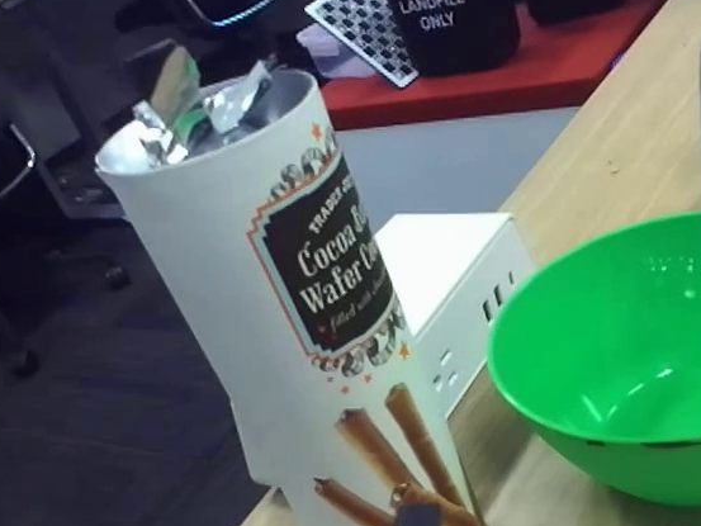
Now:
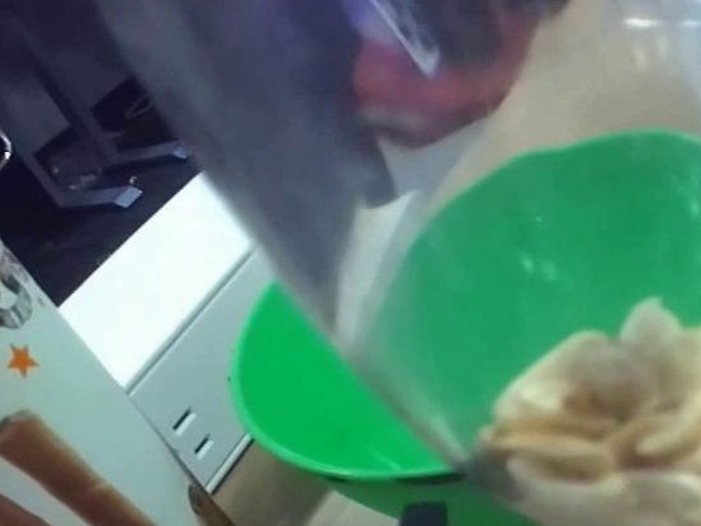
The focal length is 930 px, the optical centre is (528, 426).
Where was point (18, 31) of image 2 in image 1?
[43, 49]
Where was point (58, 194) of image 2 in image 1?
[68, 208]
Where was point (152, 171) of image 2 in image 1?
hidden
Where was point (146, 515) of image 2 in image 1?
[443, 461]
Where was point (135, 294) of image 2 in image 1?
hidden
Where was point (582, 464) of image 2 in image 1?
out of view
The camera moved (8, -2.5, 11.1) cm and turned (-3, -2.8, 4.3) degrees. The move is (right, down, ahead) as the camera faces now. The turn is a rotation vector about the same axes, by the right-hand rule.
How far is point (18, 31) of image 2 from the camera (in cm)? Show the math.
In image 1: (43, 49)
Lens distortion: small
Without the rotation = (43, 49) rotated by (3, 2.8, -4.3) degrees = (61, 37)
Parallax in x = 61 − 18 = 43 px
Pixels from centre = 61 − 528 = -467 px
Depth = (focal length × move right − pixels from centre × move ahead) ÷ parallax = (930 × 8 − (-467) × 11.1) ÷ 43 = (7440 − (-5183.7)) ÷ 43 = 12623.7 ÷ 43 = 293.6 cm
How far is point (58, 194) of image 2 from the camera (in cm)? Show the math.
In image 1: (68, 208)
Lens distortion: small
Without the rotation = (68, 208) rotated by (3, 2.8, -4.3) degrees = (101, 195)
Parallax in x = 101 − 58 = 43 px
Pixels from centre = 101 − 528 = -427 px
Depth = (focal length × move right − pixels from centre × move ahead) ÷ parallax = (930 × 8 − (-427) × 11.1) ÷ 43 = (7440 − (-4739.7)) ÷ 43 = 12179.7 ÷ 43 = 283.2 cm
